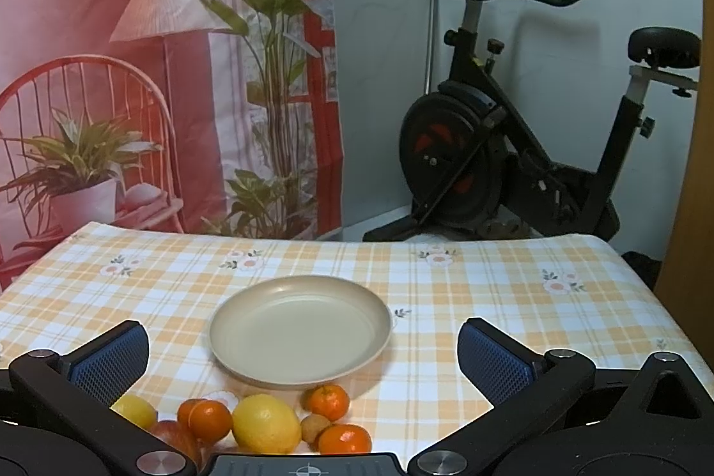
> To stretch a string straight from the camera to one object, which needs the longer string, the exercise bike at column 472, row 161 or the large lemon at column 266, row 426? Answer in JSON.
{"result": "the exercise bike"}
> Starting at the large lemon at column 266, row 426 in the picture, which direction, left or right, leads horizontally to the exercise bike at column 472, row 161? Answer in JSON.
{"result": "right"}
